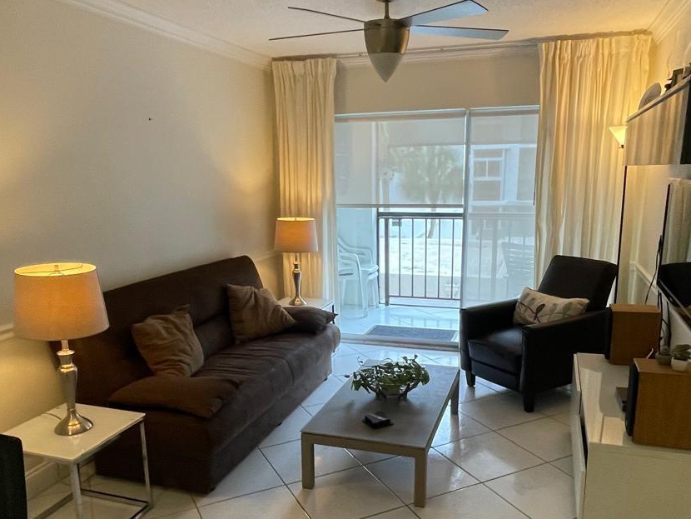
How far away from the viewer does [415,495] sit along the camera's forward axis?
266cm

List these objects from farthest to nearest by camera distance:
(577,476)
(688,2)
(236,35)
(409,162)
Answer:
(409,162) → (236,35) → (688,2) → (577,476)

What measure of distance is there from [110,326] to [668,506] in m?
2.81

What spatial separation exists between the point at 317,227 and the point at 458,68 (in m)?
1.80

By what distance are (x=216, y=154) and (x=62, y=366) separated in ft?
7.85

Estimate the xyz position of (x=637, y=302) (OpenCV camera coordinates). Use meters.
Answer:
(2.18, 0.34, 4.21)

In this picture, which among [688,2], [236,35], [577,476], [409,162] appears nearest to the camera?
[577,476]

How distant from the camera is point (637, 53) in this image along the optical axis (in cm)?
430

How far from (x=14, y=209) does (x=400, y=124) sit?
333 cm

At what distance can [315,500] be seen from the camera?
2723 millimetres

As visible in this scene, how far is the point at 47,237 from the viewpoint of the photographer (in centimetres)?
300

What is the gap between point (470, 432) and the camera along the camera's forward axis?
341 cm

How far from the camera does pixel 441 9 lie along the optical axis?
2699 mm

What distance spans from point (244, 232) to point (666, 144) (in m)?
3.42

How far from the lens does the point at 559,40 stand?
446 centimetres

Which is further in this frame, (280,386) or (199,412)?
(280,386)

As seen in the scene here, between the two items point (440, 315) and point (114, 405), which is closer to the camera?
point (114, 405)

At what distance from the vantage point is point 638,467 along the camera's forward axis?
2.17 metres

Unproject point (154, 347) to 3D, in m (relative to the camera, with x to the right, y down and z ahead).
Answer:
(-1.06, 0.51, 3.17)

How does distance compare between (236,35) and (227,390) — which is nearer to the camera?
(227,390)

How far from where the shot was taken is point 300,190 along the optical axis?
5337mm

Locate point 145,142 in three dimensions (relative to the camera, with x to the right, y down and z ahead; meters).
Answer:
(-1.27, -0.72, 3.74)

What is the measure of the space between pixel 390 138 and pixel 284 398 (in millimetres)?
2755
